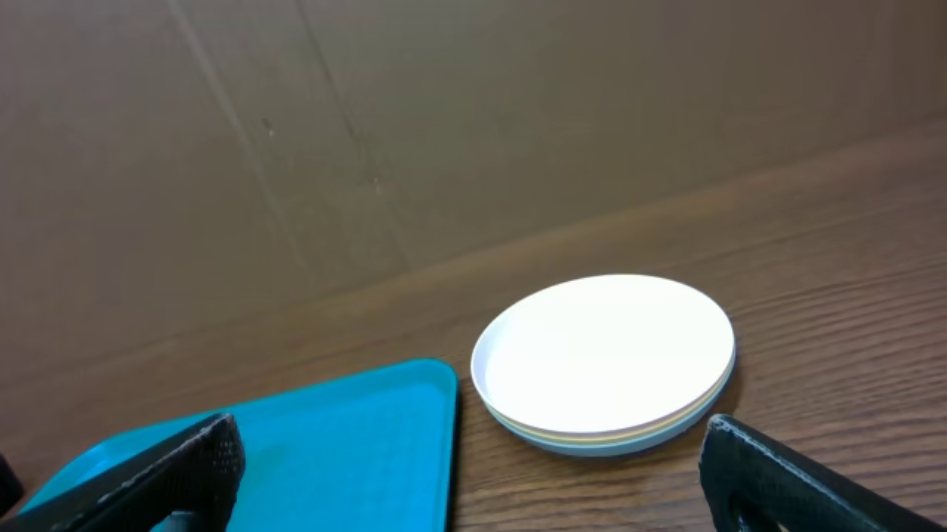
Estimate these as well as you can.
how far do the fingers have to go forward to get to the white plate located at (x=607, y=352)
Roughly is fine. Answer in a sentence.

The white plate located at (x=607, y=352) lies ahead of the gripper tips, along the gripper axis, by 9 in.

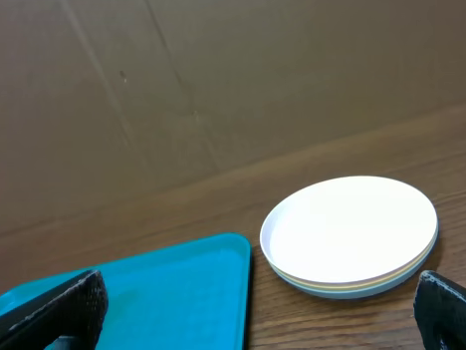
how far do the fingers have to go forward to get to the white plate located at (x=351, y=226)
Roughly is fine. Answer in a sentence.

The white plate located at (x=351, y=226) lies ahead of the gripper tips, along the gripper axis, by 9 in.

